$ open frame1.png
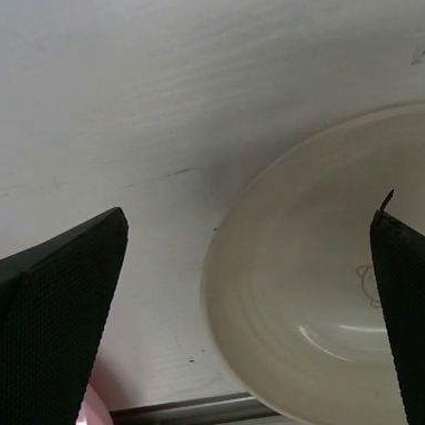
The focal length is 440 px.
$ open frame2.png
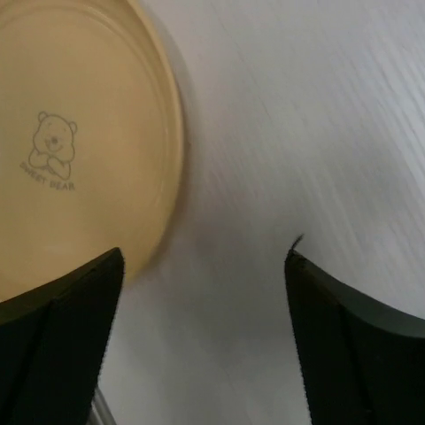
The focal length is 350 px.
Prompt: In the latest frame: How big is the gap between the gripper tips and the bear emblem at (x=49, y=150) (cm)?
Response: Roughly 12.7 centimetres.

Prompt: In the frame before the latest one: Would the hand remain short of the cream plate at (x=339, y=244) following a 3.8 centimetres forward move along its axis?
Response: No.

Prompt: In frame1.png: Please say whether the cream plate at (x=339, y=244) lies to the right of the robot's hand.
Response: Yes.

